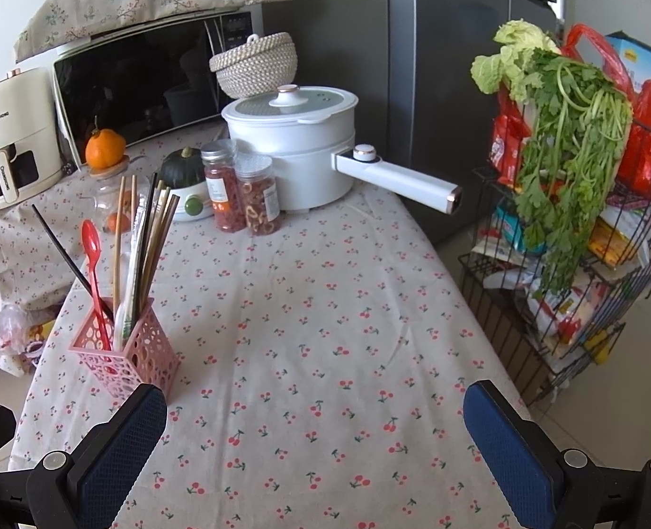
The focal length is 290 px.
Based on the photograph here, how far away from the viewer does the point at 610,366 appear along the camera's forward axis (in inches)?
25.99

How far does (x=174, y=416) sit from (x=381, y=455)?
21.5cm

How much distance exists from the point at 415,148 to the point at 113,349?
68.8cm

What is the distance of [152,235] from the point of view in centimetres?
29.0

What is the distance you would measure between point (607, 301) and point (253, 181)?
57.6 centimetres

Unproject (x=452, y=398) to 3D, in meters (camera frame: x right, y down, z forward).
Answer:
(0.130, 0.136, 0.321)

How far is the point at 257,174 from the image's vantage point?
49.9 cm

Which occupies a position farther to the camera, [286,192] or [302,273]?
[286,192]

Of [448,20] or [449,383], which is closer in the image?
[449,383]

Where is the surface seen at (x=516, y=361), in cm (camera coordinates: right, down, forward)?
(34.1, 16.8, 53.6)

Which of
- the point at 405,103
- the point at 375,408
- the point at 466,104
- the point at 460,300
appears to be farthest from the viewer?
the point at 466,104

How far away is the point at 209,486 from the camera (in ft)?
0.853

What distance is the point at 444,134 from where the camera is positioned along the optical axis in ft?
2.535

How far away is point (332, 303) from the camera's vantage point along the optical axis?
44.5 centimetres

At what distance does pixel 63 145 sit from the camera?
617 millimetres

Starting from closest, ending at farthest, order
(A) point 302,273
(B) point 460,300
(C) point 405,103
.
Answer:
(B) point 460,300 → (A) point 302,273 → (C) point 405,103

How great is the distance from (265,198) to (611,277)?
0.504 m

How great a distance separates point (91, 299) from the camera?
17.87 inches

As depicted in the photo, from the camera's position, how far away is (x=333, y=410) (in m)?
0.327

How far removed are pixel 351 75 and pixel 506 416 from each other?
83.2 centimetres

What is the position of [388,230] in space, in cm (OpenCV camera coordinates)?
(10.3, -5.6, 56.5)

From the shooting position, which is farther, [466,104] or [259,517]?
[466,104]

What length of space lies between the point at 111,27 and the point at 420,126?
68.4 cm
